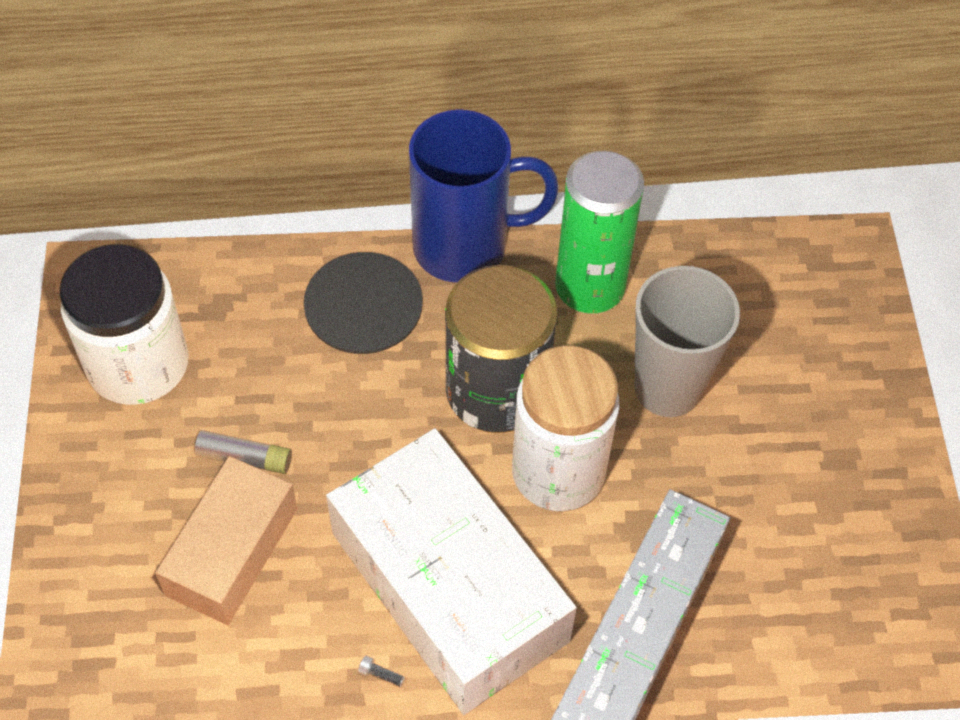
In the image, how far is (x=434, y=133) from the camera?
1087 millimetres

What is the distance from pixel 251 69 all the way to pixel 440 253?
1.051m

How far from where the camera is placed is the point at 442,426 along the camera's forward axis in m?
1.076

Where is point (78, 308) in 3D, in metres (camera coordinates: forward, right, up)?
(0.998, -0.265, 0.034)

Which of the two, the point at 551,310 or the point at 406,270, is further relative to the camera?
the point at 406,270

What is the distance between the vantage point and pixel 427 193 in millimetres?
1057

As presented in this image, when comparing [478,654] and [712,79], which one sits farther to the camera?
[712,79]

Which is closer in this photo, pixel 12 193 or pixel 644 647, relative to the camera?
pixel 644 647

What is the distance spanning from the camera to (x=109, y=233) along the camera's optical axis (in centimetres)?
115.8

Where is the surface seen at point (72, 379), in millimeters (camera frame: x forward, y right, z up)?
(1090, -294, -14)

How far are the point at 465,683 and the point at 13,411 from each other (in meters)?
0.395

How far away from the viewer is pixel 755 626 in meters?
1.002

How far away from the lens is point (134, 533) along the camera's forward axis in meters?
1.029

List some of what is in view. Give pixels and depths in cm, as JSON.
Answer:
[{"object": "jar", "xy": [564, 427], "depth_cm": 94.0}, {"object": "mug", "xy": [472, 213], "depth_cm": 106.6}]

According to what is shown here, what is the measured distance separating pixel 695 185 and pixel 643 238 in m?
0.068

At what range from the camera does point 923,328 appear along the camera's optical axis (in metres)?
1.126

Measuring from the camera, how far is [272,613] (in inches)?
39.41

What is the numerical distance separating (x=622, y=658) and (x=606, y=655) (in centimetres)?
1.0
